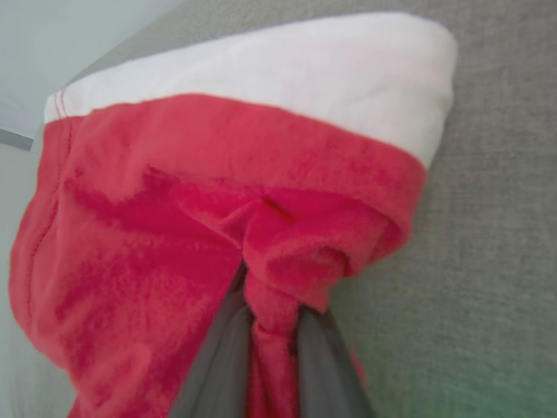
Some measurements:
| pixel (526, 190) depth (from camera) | 7.6 centimetres |
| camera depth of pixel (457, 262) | 8.1 centimetres |
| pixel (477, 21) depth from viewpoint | 9.8 centimetres |
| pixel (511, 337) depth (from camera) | 7.0 centimetres |
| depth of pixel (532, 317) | 6.9 centimetres |
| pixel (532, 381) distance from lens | 6.6 centimetres |
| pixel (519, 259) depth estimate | 7.3 centimetres |
